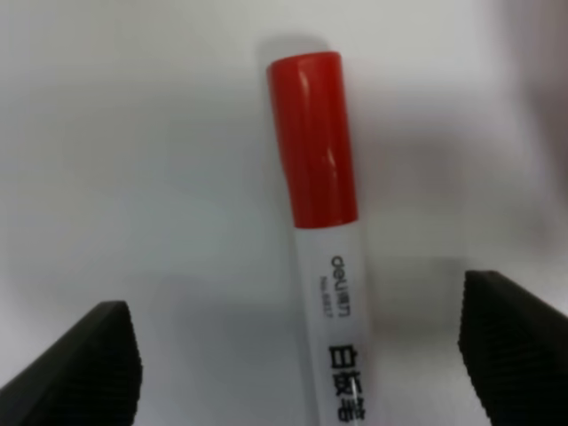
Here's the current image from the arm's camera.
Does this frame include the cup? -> no
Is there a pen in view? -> yes
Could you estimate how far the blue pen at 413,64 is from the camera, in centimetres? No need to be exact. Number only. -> blue pen not found
